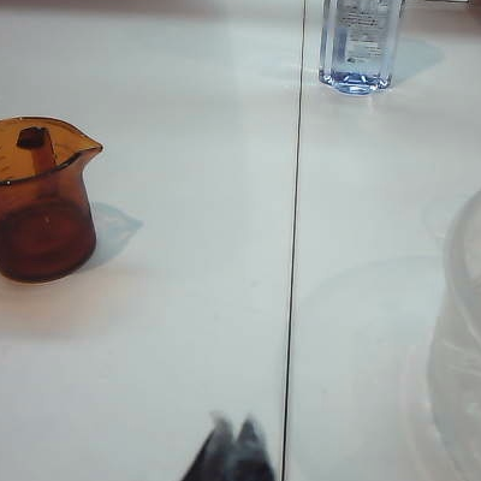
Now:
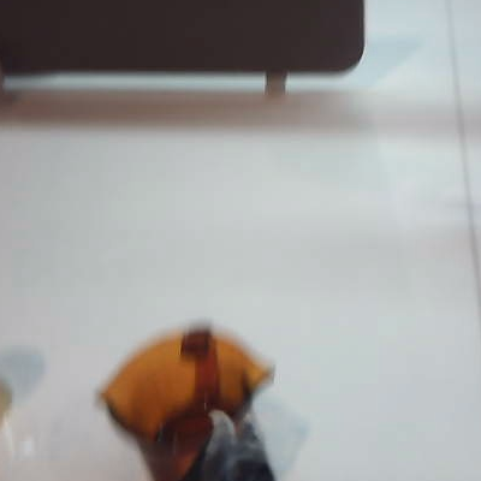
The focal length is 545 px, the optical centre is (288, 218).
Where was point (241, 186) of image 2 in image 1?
[92, 57]
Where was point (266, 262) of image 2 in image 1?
[113, 113]
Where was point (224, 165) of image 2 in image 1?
[76, 40]
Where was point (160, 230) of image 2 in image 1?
[7, 88]
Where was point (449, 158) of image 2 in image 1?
[290, 41]
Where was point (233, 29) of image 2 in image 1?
out of view
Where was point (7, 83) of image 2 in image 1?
out of view
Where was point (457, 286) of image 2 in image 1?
[282, 129]
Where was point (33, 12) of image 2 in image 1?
out of view
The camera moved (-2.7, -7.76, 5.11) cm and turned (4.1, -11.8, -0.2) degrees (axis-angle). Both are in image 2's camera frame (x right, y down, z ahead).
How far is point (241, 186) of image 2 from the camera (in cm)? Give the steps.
Match in image 1: (92, 57)
Lens distortion: small
Corrected for the turn = (92, 57) rotated by (-4.1, 11.8, 0.2) degrees = (214, 105)
Shift in y = 105 - 186 = -81 px
Pixels from centre = 105 - 218 = -113 px
Depth = (focal length * move down - pixels from centre * move ahead) / shift = (545 * (-7.76) - (-113) * 5.11) / (-81) = (-4229.2 - (-577.43)) / (-81) = -3651.77 / (-81) = 45.1 cm
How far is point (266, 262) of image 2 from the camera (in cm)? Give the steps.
Match in image 1: (113, 113)
Lens distortion: small
Corrected for the turn = (113, 113) rotated by (-4.1, 11.8, 0.2) degrees = (232, 156)
Shift in y = 156 - 262 = -106 px
Pixels from centre = 156 - 218 = -62 px
Depth = (focal length * move down - pixels from centre * move ahead) / shift = (545 * (-7.76) - (-62) * 5.11) / (-106) = (-4229.2 - (-316.82)) / (-106) = -3912.38 / (-106) = 36.9 cm
